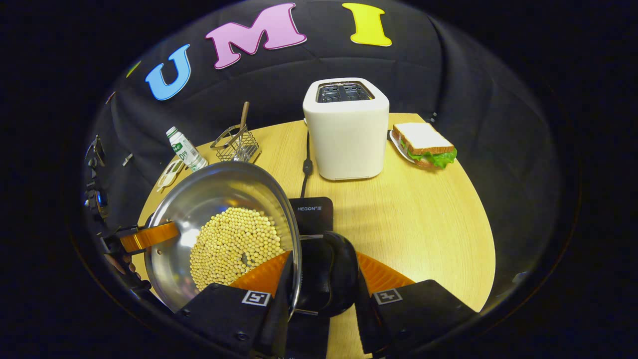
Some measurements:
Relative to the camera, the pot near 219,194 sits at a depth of 20.9cm.
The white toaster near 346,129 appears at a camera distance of 20.1cm.
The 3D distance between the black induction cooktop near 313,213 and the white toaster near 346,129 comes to 13.6cm.
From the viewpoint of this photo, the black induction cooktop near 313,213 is 21.3cm away.
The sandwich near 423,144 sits 25.3cm from the camera.
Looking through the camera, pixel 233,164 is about 18.5cm away.
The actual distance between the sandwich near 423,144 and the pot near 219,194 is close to 37.3cm.
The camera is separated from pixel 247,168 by 17.8cm.
